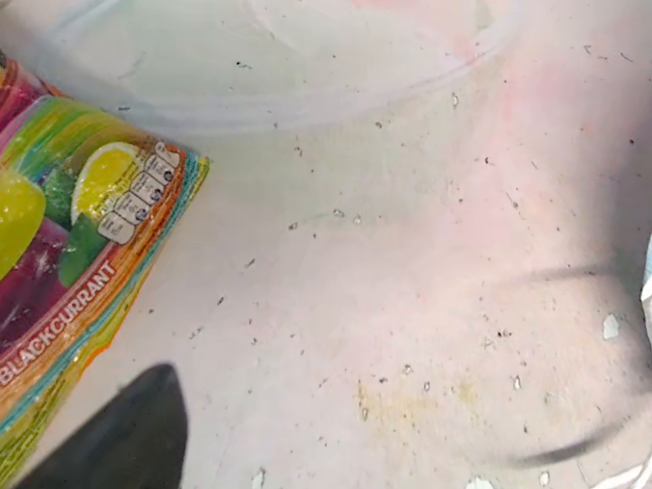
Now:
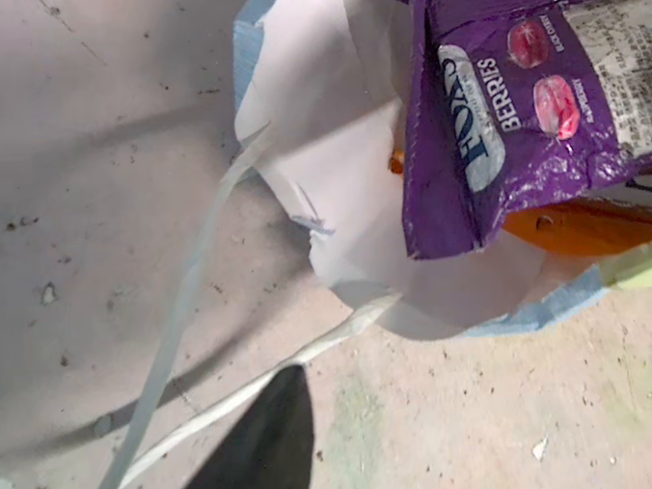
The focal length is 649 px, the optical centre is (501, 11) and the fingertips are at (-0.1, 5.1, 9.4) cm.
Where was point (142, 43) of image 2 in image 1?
[556, 233]
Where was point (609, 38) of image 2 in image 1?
out of view
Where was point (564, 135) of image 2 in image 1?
out of view
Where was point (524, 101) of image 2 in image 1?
out of view
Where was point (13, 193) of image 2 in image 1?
[500, 314]
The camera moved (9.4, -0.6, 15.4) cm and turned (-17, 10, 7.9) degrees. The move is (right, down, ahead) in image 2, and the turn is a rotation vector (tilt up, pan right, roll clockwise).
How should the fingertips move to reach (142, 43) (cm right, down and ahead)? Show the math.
Match in image 1: (556, 233)
Lens distortion: small
With the camera's turn undone = (556, 233) rotated by (17, -10, -7.9) degrees = (458, 31)
Parallax in x = 458 - 142 = 316 px
Pixels from centre = 458 - 501 = -43 px
Depth = (focal length · move right - pixels from centre · move ahead) / parallax = (649 · 9.4 - (-43) · 15.4) / 316 = (6100.6 - (-662.2)) / 316 = 6762.8 / 316 = 21.4 cm
Right of the camera ≈ -11.8 cm
Down from the camera ≈ 0.9 cm
From the fingertips = (right, down, depth) - fingertips = (-11.8, 0.9, 21.4) - (-0.1, 5.1, 9.4) = (-11.7, -4.2, 12.0) cm
Between the fingers? no
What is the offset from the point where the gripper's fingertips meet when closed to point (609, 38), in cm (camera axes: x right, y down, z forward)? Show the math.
Match in image 1: out of view, so can't triangulate
Estimated depth ≈ 17.1 cm
Right of the camera = (x - centre x) · depth / focal length = (609 - 501) · 17.1 / 649 = 2.8 cm
Down from the camera = (y - centre y) · depth / focal length = (38 - 11) · 17.1 / 649 = 0.7 cm
From the fingertips = (right, down, depth) - fingertips = (2.8, 0.7, 17.1) - (-0.1, 5.1, 9.4) = (2.9, -4.4, 7.7) cm
Between the fingers? no
